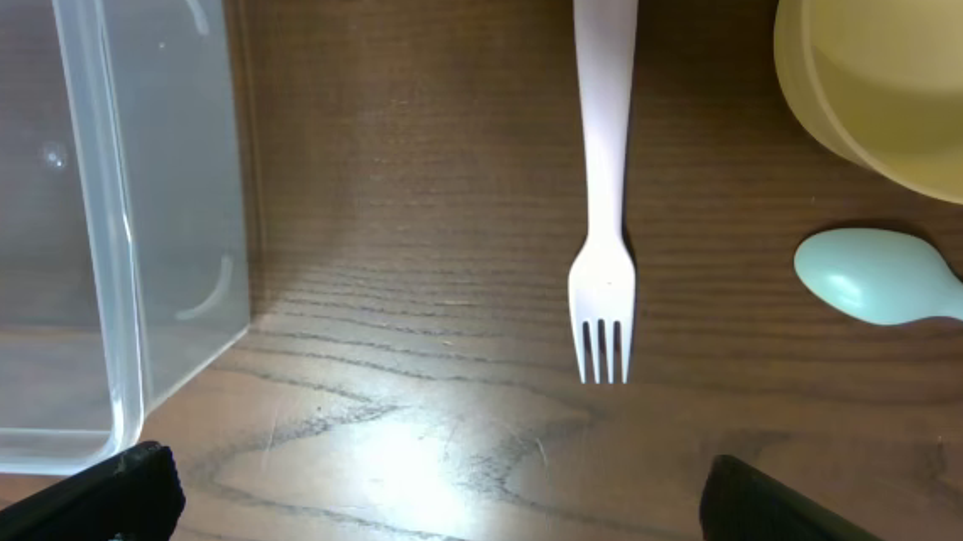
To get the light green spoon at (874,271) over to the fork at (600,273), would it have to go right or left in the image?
left
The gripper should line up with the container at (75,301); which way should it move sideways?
left
